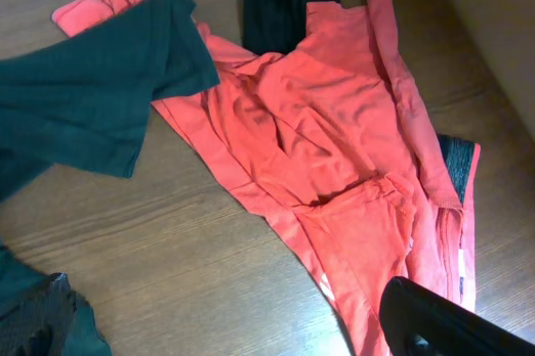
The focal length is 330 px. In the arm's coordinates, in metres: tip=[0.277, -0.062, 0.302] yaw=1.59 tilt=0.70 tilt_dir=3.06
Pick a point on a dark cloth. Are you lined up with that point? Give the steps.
Dark cloth: at (16, 115)
Where the gripper would land, going straight down: (206, 268)
Gap right in the picture ~ -0.232 m
Gap up in the picture ~ 0.176 m
Picture right, in the arm's axes = (cos(yaw), sin(yaw)) = (cos(1.59), sin(1.59)) = (-0.019, 1.000)
Picture up, in the arm's axes = (-sin(yaw), cos(yaw)) = (-1.000, -0.019)
Move = gap right * picture right + gap up * picture up = -0.232 * (-0.019, 1.000) + 0.176 * (-1.000, -0.019) = (-0.172, -0.235) m
Goal = tip + move = (0.277, -0.062) + (-0.172, -0.235) = (0.105, -0.297) m
Length of the move = sqrt((-0.172)**2 + (-0.235)**2) = 0.291 m
Lined up (within 0.02 m)? 0.291 >= 0.02, so no
